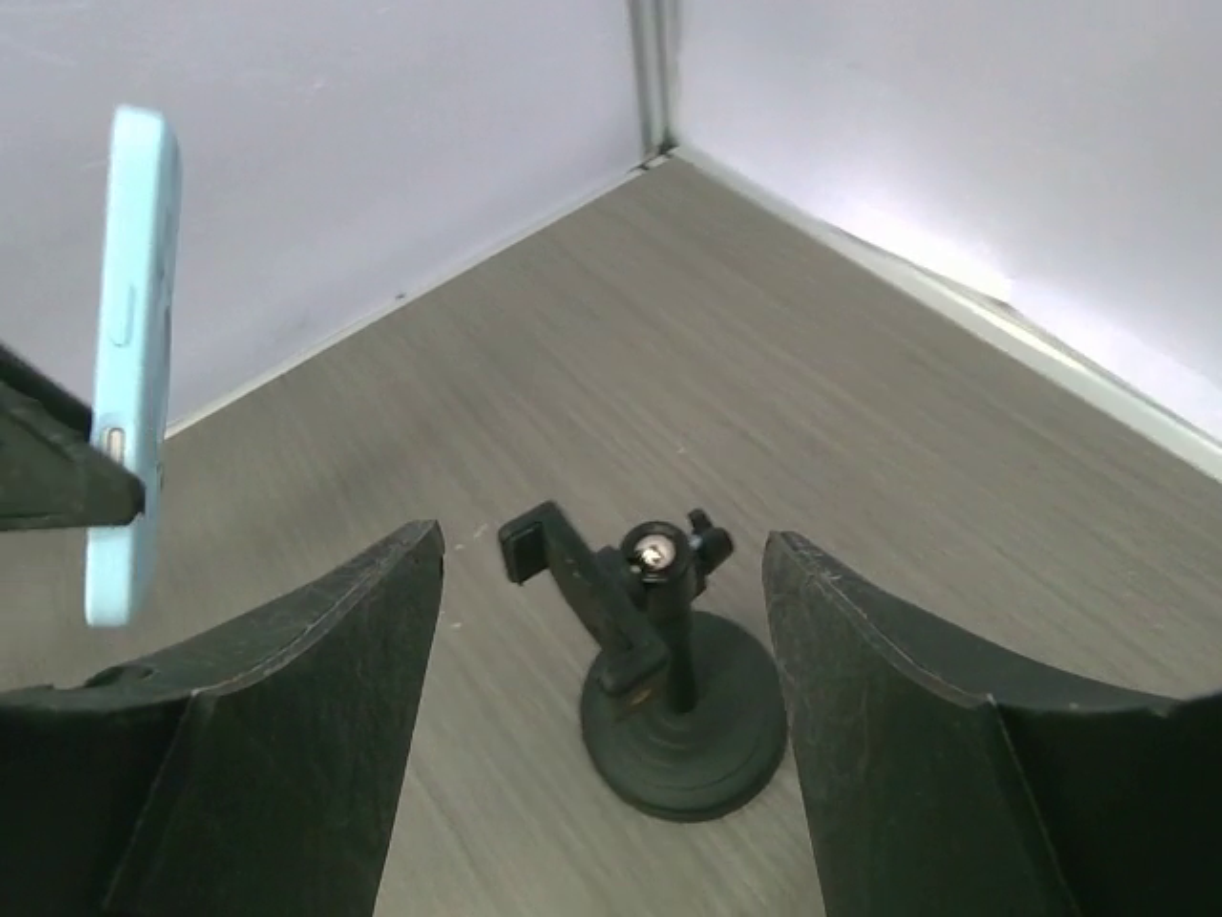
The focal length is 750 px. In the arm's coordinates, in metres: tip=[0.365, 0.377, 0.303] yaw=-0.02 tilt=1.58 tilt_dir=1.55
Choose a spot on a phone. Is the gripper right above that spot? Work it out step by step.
Phone: pixel (130, 363)
Where the gripper would land: (671, 864)
Error right in the picture ≈ -0.130 m
Error up in the picture ≈ 0.068 m
Picture right, in the arm's axes = (cos(yaw), sin(yaw)) = (cos(-0.02), sin(-0.02)) = (1.000, -0.020)
Picture up, in the arm's axes = (-sin(yaw), cos(yaw)) = (0.020, 1.000)
Move = error right * picture right + error up * picture up = -0.130 * (1.000, -0.020) + 0.068 * (0.020, 1.000) = (-0.129, 0.071) m
Goal = tip + move = (0.365, 0.377) + (-0.129, 0.071) = (0.236, 0.448) m
Distance to move = sqrt((-0.129)^2 + 0.071^2) = 0.147 m
Lined up (within 0.02 m)? 0.147 >= 0.02, so no
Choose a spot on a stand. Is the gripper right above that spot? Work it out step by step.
Stand: pixel (678, 707)
Where the gripper would land: (671, 864)
Error right in the picture ≈ 0.009 m
Error up in the picture ≈ 0.067 m
Picture right, in the arm's axes = (cos(yaw), sin(yaw)) = (cos(-0.02), sin(-0.02)) = (1.000, -0.020)
Picture up, in the arm's axes = (-sin(yaw), cos(yaw)) = (0.020, 1.000)
Move = error right * picture right + error up * picture up = 0.009 * (1.000, -0.020) + 0.067 * (0.020, 1.000) = (0.010, 0.067) m
Goal = tip + move = (0.365, 0.377) + (0.010, 0.067) = (0.375, 0.444) m
Distance to move = sqrt(0.010^2 + 0.067^2) = 0.068 m
Lined up (within 0.02 m)? 0.068 >= 0.02, so no
